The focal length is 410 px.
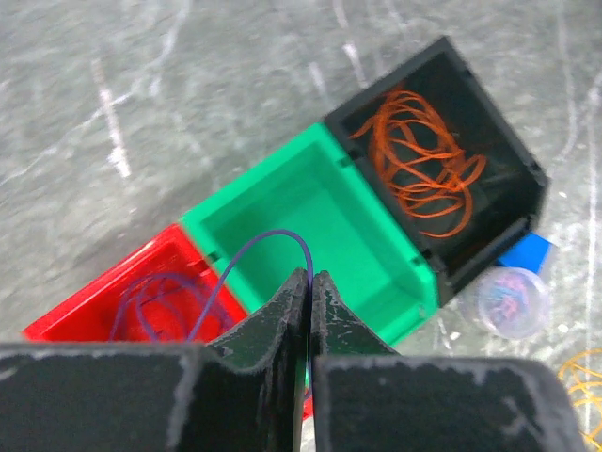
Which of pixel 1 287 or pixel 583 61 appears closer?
pixel 1 287

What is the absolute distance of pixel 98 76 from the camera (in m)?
0.36

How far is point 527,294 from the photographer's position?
1.071ft

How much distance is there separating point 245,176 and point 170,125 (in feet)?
0.40

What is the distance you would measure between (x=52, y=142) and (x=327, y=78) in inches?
9.61

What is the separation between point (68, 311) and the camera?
0.27 m

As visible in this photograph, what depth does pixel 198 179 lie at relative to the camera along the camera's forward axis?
361mm

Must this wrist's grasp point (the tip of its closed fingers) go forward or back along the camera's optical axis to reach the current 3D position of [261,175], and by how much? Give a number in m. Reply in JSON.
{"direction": "forward", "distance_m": 0.136}

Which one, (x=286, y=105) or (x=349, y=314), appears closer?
(x=349, y=314)

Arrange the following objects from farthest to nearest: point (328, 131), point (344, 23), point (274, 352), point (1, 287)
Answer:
point (344, 23) → point (1, 287) → point (328, 131) → point (274, 352)

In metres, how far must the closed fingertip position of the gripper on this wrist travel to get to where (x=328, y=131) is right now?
0.17

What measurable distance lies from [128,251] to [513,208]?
338mm

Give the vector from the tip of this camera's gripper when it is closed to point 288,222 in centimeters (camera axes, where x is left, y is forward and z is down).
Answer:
(1.5, 21.2, -2.1)

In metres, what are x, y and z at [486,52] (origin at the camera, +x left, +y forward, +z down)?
(-0.183, 0.387, -0.171)

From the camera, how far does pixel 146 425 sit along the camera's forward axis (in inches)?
1.22

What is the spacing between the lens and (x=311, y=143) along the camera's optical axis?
292mm

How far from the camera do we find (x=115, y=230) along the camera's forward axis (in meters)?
0.35

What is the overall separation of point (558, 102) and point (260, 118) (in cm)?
29.7

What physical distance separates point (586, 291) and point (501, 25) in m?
0.28

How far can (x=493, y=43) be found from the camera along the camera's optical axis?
0.39 m

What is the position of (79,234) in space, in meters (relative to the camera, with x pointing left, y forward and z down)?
(0.185, 0.352, 0.008)

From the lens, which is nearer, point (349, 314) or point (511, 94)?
point (349, 314)

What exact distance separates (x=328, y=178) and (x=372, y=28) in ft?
0.53

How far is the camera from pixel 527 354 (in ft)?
1.22

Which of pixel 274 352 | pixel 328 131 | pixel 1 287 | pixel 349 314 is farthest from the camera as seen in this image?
pixel 1 287

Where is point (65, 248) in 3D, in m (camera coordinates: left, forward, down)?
(0.196, 0.350, 0.018)

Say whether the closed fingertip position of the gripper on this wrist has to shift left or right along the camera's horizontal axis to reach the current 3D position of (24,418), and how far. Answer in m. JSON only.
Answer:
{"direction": "left", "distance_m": 0.025}
